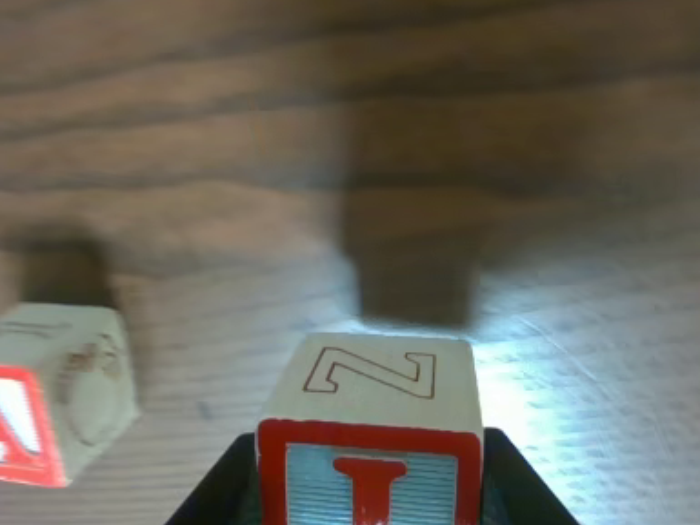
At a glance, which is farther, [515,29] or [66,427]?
[66,427]

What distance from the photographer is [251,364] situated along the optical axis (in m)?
0.142

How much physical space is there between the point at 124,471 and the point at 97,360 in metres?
0.045

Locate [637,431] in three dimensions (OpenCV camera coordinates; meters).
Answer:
(0.062, 0.036, 0.125)

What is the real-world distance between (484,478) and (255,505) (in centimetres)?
3.1

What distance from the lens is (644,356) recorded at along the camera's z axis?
119mm

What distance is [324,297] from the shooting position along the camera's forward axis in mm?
132

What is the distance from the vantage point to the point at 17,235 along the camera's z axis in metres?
0.146

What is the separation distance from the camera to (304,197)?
0.410 feet

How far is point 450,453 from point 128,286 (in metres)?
0.097

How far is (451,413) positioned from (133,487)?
0.122 metres

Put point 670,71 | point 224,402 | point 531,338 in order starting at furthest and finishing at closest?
point 224,402, point 531,338, point 670,71

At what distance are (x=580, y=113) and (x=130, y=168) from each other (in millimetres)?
95

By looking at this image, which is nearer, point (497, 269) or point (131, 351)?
point (497, 269)

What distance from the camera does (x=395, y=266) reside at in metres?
0.125

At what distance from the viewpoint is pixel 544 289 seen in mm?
119

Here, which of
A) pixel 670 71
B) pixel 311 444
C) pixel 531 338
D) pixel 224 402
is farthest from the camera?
pixel 224 402

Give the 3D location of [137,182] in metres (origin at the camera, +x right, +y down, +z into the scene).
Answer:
(-0.048, -0.018, 0.133)

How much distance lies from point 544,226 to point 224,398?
8.7 centimetres

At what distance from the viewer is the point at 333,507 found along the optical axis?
7.9 centimetres

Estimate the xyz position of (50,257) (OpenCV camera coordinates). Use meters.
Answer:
(-0.074, -0.001, 0.146)

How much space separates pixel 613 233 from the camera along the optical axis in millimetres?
112
